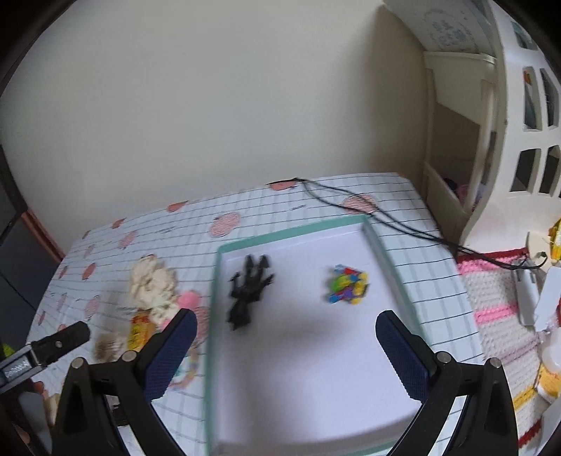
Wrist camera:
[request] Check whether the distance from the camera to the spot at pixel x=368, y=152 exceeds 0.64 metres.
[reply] No
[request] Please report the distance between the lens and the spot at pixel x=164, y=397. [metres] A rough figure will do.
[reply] 0.20
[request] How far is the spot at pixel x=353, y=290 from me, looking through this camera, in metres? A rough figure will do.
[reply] 0.22
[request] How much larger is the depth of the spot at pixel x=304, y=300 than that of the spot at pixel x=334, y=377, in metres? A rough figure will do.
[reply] 0.07
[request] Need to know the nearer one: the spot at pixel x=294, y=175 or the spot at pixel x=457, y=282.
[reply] spot at pixel x=457, y=282
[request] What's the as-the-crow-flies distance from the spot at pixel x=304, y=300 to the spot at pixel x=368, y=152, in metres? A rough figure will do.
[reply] 0.38
